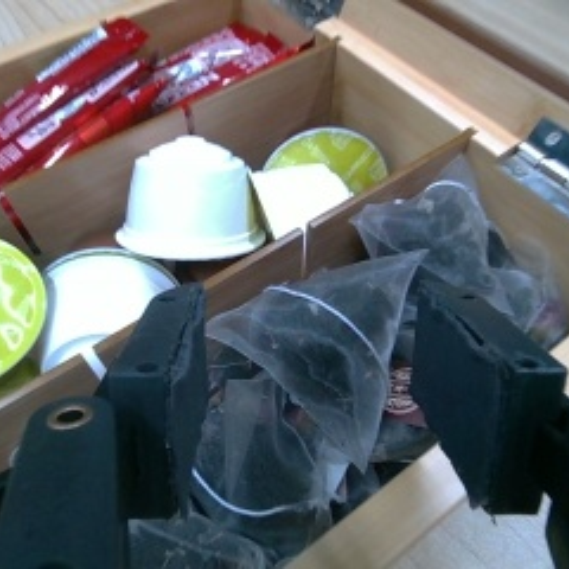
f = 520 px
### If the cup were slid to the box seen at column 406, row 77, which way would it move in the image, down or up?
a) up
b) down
a

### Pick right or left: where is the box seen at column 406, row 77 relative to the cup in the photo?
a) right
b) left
a

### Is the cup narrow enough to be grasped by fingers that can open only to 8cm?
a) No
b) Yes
b

